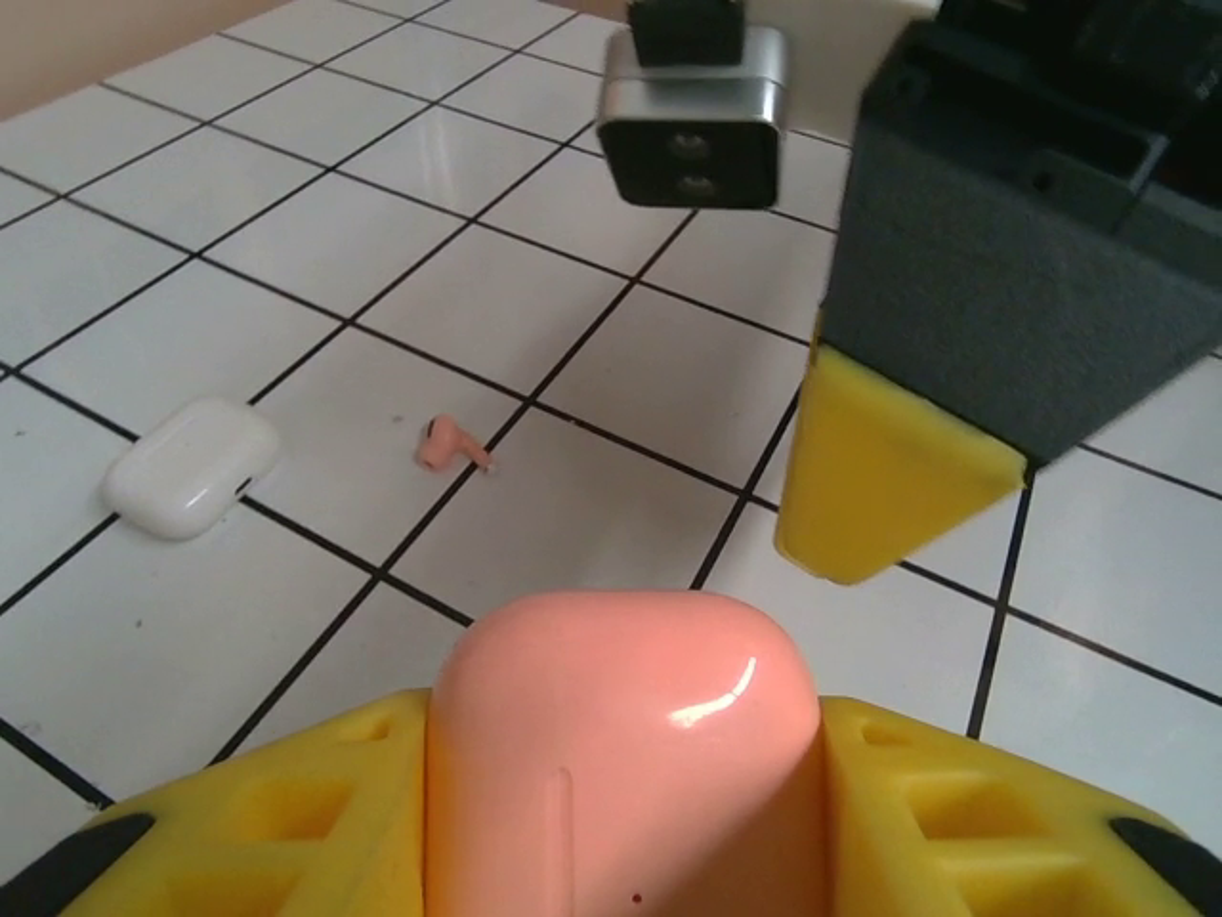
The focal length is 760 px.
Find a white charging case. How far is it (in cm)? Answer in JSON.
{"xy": [176, 482], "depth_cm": 26.9}
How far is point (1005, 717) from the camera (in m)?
0.244
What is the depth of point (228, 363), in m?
0.331
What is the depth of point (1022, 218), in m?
0.107
